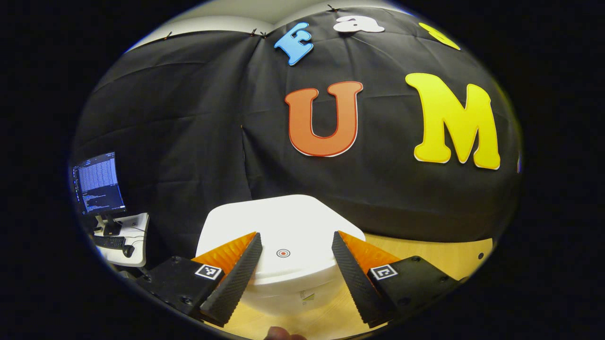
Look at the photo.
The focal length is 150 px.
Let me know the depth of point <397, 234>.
In this image, the depth of point <397, 234> is roughly 0.421 m.
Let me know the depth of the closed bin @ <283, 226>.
In this image, the depth of the closed bin @ <283, 226> is roughly 0.188 m.
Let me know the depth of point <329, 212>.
In this image, the depth of point <329, 212> is roughly 0.222 m.
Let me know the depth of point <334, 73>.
In this image, the depth of point <334, 73> is roughly 0.411 m.
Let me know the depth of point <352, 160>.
In this image, the depth of point <352, 160> is roughly 0.449 m.
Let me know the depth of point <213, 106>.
In this image, the depth of point <213, 106> is roughly 0.588 m.
